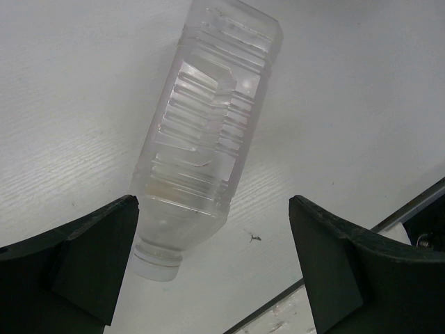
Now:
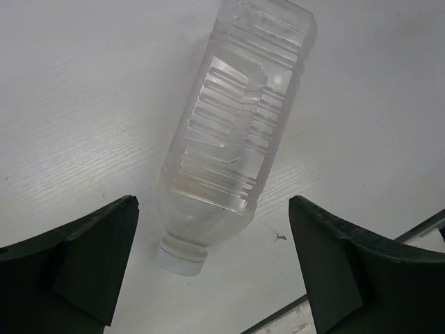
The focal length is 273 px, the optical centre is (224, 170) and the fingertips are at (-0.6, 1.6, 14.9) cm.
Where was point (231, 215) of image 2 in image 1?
[205, 218]
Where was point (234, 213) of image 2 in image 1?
[208, 217]
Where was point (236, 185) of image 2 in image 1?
[209, 188]
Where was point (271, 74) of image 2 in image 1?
[240, 78]
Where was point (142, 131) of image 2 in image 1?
[113, 136]
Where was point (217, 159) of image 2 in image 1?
[189, 163]
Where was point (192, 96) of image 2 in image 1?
[163, 101]
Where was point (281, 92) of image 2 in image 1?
[250, 96]
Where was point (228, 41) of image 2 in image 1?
[197, 46]
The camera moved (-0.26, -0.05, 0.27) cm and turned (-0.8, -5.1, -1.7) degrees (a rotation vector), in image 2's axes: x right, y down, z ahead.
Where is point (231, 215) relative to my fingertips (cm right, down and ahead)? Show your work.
In image 1: (205, 218)
Lens distortion: small
Corrected for the turn = (205, 218) rotated by (0.8, 5.1, 1.7) degrees = (228, 214)
Parallax in x = 228 − 231 = -3 px, too small to triangulate
Depth ≈ 19.9 cm
Right of the camera = (x − centre x) × depth / focal length = (231 − 224) × 19.9 / 273 = 0.5 cm
Down from the camera = (y − centre y) × depth / focal length = (215 − 170) × 19.9 / 273 = 3.3 cm
From the fingertips = (right, down, depth) − fingertips = (0.5, 3.3, 19.9) − (-0.6, 1.6, 14.9) = (1.1, 1.7, 5.0) cm
Between the fingers? no
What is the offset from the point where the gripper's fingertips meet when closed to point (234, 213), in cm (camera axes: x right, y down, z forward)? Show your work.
In image 1: (208, 217)
Lens distortion: small
Corrected for the turn = (208, 217) rotated by (0.8, 5.1, 1.7) degrees = (231, 213)
Parallax in x = 231 − 234 = -3 px, too small to triangulate
Depth ≈ 19.9 cm
Right of the camera = (x − centre x) × depth / focal length = (234 − 224) × 19.9 / 273 = 0.7 cm
Down from the camera = (y − centre y) × depth / focal length = (213 − 170) × 19.9 / 273 = 3.1 cm
From the fingertips = (right, down, depth) − fingertips = (0.7, 3.1, 19.9) − (-0.6, 1.6, 14.9) = (1.3, 1.5, 5.0) cm
Between the fingers? no
